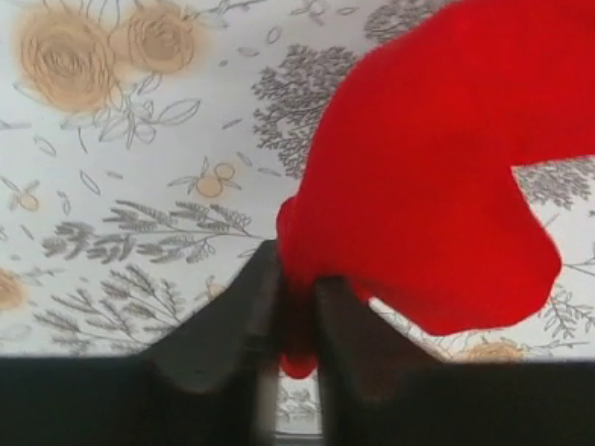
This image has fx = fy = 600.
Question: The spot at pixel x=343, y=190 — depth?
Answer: Roughly 14.7 centimetres.

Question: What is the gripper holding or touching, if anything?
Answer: The gripper appears to be grasping a piece of red fabric.

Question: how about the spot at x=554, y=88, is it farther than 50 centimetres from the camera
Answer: No.

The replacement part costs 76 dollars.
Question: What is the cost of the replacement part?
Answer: The replacement part costs 76 dollars.

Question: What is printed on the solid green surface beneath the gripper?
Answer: The surface is not solid green; it is whitish, with a printed pattern of flowers and leaves.

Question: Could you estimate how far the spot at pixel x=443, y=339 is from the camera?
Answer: Roughly 29.9 centimetres.

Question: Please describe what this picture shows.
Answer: The picture shows a dark gripper at a piece of bright red fabric above a whitish surface patterned with grey leaves and peach-coloured flowers.

